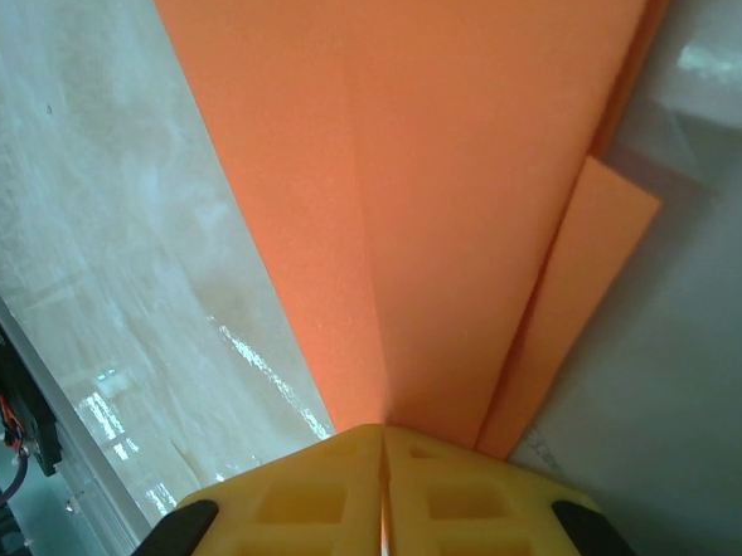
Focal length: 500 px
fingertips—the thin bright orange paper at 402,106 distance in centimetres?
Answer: 6.2 cm.
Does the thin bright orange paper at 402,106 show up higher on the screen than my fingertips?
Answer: Yes.
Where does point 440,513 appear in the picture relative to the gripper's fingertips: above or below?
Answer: Below.
